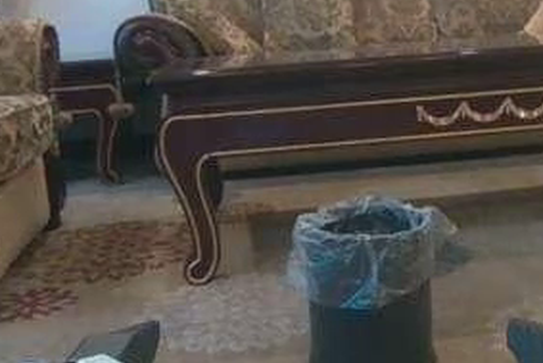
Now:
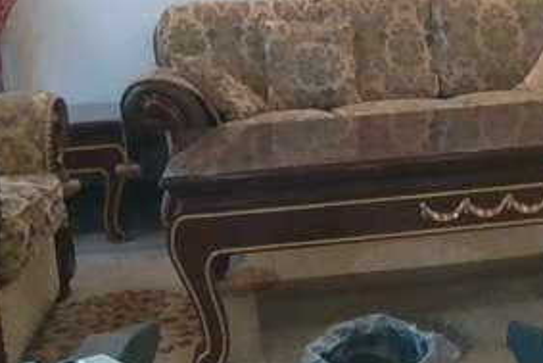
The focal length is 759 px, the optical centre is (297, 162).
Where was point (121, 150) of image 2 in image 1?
[115, 91]
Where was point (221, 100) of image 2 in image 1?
[216, 39]
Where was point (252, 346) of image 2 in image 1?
[245, 261]
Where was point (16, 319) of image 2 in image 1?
[2, 231]
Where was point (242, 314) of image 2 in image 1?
[236, 238]
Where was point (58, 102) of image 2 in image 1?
[49, 29]
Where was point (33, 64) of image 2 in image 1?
[27, 15]
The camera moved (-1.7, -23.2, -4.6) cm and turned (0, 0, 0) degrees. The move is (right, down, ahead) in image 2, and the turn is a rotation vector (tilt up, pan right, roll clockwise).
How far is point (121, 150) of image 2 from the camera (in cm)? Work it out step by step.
Same point in image 1: (115, 91)
Lens distortion: small
With the camera's turn undone = (115, 91) rotated by (0, 0, 0) degrees = (115, 91)
Disparity in y = 91 - 150 = -59 px
Pixels from centre = 91 - 162 = -71 px
Depth = (focal length * move down - pixels from centre * move ahead) / disparity = (759 * (-23.2) - (-71) * (-4.6)) / (-59) = (-17608.8 - 326.6) / (-59) = -17935.4 / (-59) = 304.0 cm
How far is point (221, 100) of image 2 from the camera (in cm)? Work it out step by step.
Same point in image 1: (216, 39)
Lens distortion: small
With the camera's turn undone = (216, 39) rotated by (0, 0, 0) degrees = (216, 39)
Disparity in y = 39 - 100 = -61 px
Pixels from centre = 39 - 162 = -123 px
Depth = (focal length * move down - pixels from centre * move ahead) / disparity = (759 * (-23.2) - (-123) * (-4.6)) / (-61) = (-17608.8 - 565.8) / (-61) = -18174.6 / (-61) = 297.9 cm
